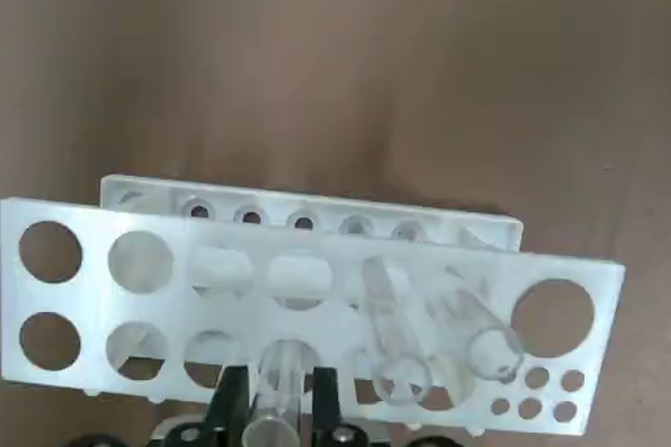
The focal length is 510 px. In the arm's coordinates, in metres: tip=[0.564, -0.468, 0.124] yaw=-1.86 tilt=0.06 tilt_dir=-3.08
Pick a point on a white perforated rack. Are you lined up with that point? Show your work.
White perforated rack: at (308, 303)
Going straight down, the gripper lands at: (282, 394)
Offset right in the image ≈ 0.009 m
Offset up in the image ≈ 0.020 m
Image right, in the arm's axes = (cos(yaw), sin(yaw)) = (cos(-1.86), sin(-1.86)) = (-0.285, -0.958)
Image up, in the arm's axes = (-sin(yaw), cos(yaw)) = (0.958, -0.285)
Move = offset right * image right + offset up * image up = 0.009 * (-0.285, -0.958) + 0.020 * (0.958, -0.285) = (0.017, -0.014) m
Target = tip + move = (0.564, -0.468) + (0.017, -0.014) = (0.581, -0.482) m
Distance to move = sqrt(0.017^2 + (-0.014)^2) = 0.022 m
Lined up (within 0.02 m)? 0.022 >= 0.02, so no
